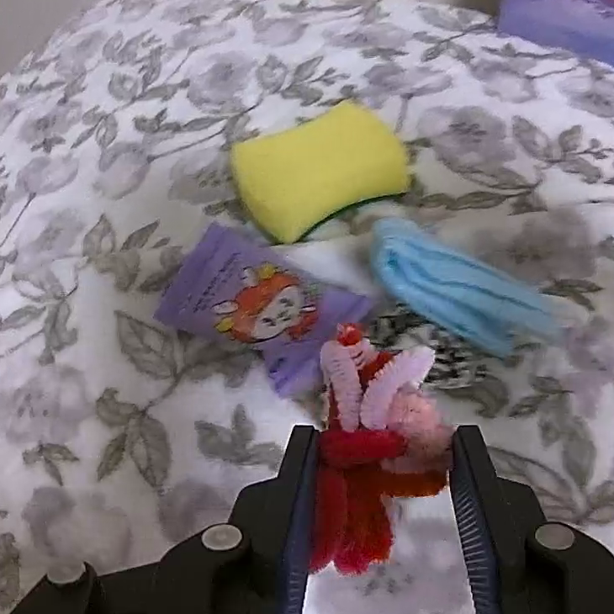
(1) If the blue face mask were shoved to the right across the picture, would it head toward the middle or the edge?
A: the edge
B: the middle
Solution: A
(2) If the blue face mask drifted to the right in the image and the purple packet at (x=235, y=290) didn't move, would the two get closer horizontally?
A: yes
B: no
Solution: B
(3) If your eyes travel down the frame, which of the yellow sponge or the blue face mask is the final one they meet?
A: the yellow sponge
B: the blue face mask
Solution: B
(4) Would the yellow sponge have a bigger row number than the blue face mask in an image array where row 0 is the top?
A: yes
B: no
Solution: B
